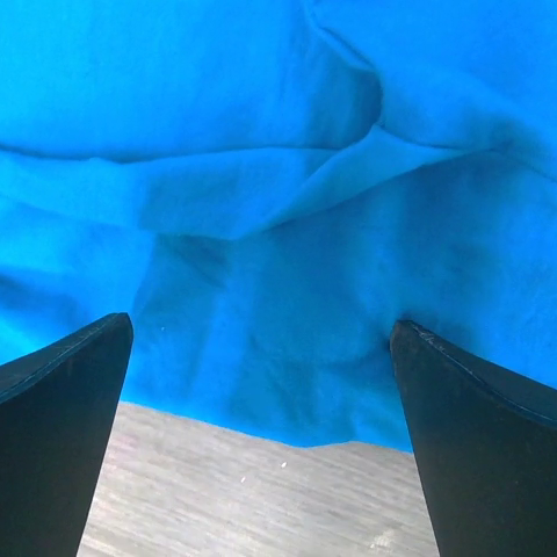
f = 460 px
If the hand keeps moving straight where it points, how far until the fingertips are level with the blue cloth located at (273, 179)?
1.2 in
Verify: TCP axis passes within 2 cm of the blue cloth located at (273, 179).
No
